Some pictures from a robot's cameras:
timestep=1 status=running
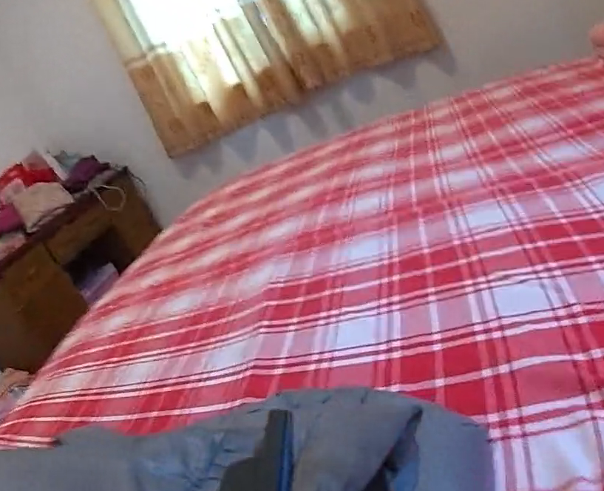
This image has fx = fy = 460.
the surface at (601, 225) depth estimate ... 38.3 cm
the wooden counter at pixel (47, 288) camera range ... 178.6 cm
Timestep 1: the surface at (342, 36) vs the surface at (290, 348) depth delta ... 148.3 cm
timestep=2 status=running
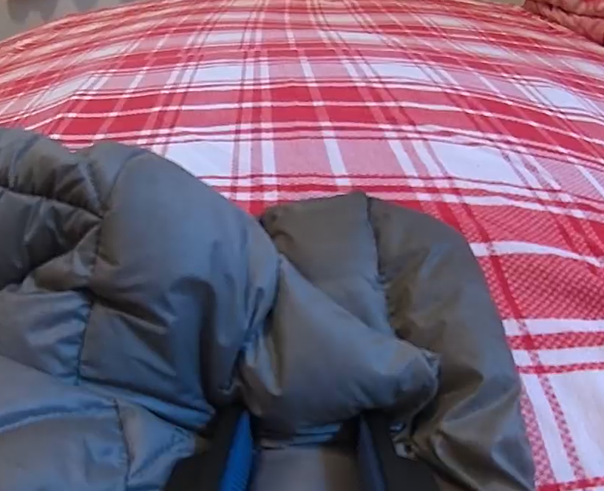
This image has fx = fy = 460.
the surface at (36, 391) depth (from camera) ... 9.3 cm
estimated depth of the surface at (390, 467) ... 8.4 cm
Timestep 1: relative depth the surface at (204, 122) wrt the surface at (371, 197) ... 152.4 cm
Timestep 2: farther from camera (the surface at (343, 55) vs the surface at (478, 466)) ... The surface at (343, 55)
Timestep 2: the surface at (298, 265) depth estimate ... 13.6 cm
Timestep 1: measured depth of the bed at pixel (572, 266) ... 35.2 cm
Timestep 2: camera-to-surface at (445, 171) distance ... 24.0 cm
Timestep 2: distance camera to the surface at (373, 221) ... 15.2 cm
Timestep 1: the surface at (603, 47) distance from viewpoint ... 91.0 cm
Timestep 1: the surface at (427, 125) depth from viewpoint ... 101.3 cm
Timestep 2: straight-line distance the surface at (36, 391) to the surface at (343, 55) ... 41.3 cm
